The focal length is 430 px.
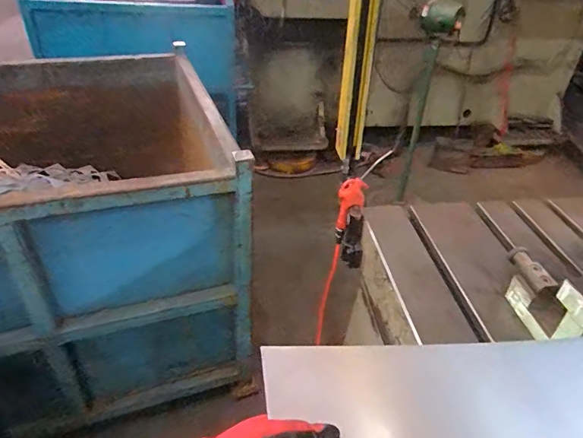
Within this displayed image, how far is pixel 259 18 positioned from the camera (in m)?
1.987

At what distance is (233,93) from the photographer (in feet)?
7.378

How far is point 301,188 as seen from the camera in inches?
102.98

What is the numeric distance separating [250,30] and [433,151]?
1.400m

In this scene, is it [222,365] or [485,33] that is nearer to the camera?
[222,365]

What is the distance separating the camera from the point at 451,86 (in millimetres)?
2435

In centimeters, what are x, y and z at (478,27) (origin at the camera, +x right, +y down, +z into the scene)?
(103.0, -105.1, 235.9)

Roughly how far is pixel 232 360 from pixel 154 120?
998 millimetres

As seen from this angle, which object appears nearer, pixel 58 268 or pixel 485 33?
pixel 58 268

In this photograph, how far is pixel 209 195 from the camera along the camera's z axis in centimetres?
105.9

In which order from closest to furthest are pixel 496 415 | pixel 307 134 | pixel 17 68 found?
pixel 496 415 → pixel 17 68 → pixel 307 134

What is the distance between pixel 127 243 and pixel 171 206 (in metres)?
0.156

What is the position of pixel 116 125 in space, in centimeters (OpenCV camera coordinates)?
(-69.6, -37.0, 170.4)

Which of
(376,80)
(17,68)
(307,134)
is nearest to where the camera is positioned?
(17,68)

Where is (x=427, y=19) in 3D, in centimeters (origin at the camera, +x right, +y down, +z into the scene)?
(59.3, -86.8, 186.6)

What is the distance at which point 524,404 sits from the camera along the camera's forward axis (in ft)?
1.425

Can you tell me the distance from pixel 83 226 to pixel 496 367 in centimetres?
89.3

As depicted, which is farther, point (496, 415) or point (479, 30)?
point (479, 30)

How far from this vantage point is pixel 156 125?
176.3cm

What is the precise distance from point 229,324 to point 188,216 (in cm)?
46.7

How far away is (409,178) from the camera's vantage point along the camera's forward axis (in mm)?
2231

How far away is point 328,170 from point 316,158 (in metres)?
0.103

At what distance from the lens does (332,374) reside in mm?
429
